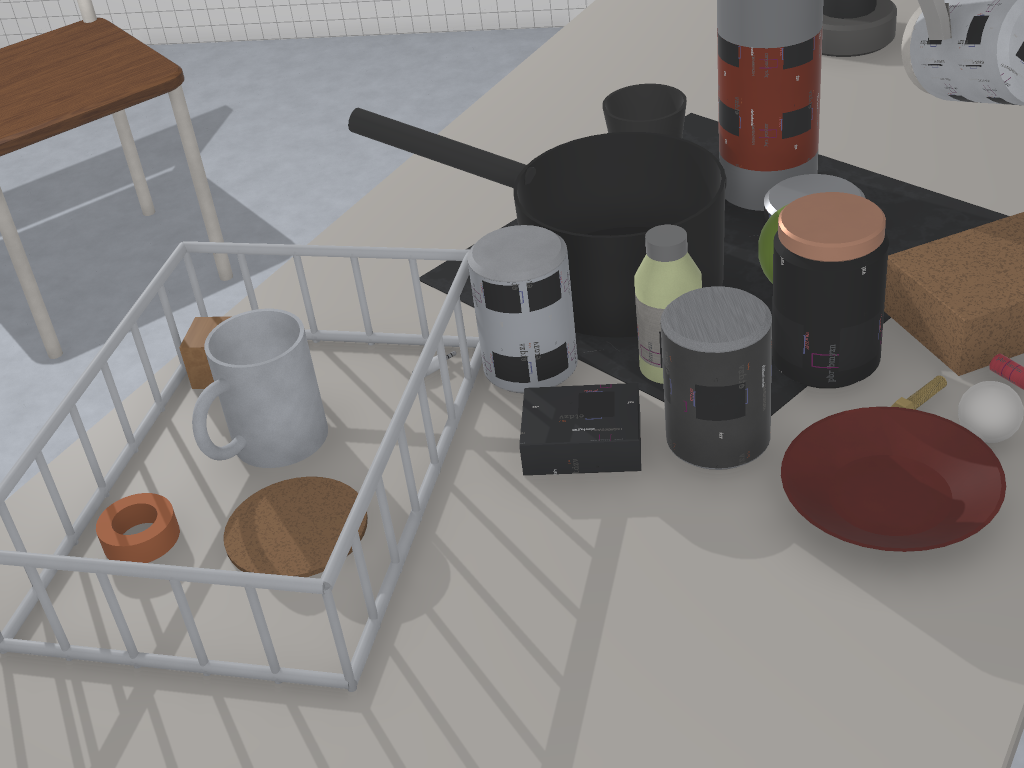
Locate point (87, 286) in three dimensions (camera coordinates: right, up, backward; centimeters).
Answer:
(-89.2, 20.5, -289.1)

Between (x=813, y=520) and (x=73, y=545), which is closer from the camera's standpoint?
(x=813, y=520)

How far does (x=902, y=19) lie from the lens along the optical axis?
1.517 meters

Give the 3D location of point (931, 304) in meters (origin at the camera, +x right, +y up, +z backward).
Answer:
(0.311, 0.059, -1.020)

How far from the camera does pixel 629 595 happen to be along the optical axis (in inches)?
34.61

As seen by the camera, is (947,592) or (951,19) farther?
(951,19)

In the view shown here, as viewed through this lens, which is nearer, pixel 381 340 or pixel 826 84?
pixel 381 340

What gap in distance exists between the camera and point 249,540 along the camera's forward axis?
0.952 m

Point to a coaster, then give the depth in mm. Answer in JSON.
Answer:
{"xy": [290, 526], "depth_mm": 959}

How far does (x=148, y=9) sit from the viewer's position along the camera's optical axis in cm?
382.9

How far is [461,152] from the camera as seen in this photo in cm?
115.7

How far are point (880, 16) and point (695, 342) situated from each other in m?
0.706

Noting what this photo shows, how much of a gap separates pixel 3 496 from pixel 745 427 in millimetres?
490

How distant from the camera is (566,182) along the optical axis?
1.185 meters

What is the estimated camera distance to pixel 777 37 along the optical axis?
3.700 ft

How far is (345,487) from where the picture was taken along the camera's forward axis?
0.985 m

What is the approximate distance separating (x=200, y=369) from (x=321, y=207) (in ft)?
6.574

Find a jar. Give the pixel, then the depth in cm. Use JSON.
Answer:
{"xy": [829, 289], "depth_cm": 96.1}

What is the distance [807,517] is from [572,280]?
29.2 cm
